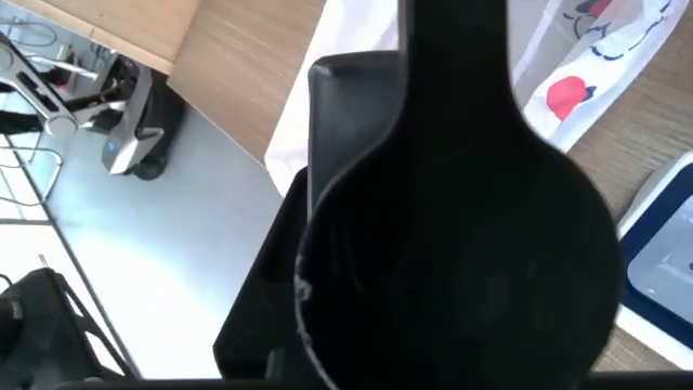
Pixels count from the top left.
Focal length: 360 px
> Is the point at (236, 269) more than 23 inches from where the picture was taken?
Yes.
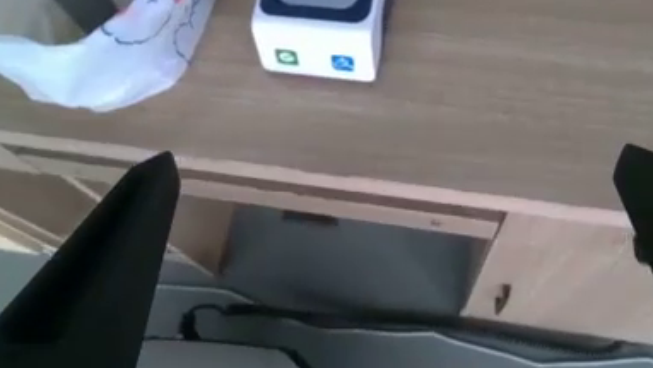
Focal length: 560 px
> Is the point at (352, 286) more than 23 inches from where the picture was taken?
Yes.
